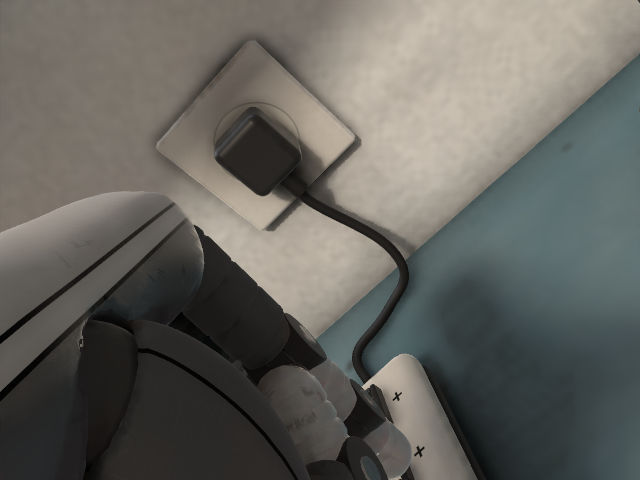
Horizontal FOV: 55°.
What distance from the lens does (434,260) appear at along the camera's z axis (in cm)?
38.8

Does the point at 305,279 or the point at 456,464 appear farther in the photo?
the point at 305,279

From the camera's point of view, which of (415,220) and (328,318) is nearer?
(415,220)

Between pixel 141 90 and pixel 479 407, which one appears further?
pixel 141 90

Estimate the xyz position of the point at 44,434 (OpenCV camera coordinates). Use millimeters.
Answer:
(-30, 21, 66)

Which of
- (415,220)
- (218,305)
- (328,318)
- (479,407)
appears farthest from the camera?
(328,318)

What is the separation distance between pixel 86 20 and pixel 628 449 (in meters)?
0.321

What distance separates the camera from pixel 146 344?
0.085m

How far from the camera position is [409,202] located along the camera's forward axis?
396 mm

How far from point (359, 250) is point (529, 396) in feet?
0.540

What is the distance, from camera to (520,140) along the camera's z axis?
0.384 meters

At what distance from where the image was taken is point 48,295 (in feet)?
0.259

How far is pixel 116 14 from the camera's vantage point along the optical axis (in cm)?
32.2

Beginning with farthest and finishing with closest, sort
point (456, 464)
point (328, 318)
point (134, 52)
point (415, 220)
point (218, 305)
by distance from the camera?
point (328, 318) → point (415, 220) → point (134, 52) → point (456, 464) → point (218, 305)

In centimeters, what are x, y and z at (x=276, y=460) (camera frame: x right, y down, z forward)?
(-0.6, 3.2, 9.0)

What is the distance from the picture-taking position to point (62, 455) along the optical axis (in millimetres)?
69

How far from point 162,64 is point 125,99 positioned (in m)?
0.030

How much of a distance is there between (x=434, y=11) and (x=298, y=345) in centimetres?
25.6

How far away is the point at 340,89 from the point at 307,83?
20mm

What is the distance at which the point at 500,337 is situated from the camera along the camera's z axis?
0.307 m

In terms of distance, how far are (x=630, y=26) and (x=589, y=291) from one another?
0.174 metres

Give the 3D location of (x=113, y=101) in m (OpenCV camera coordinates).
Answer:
(-0.116, -0.078, 0.344)

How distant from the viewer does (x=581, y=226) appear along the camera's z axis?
1.024 feet
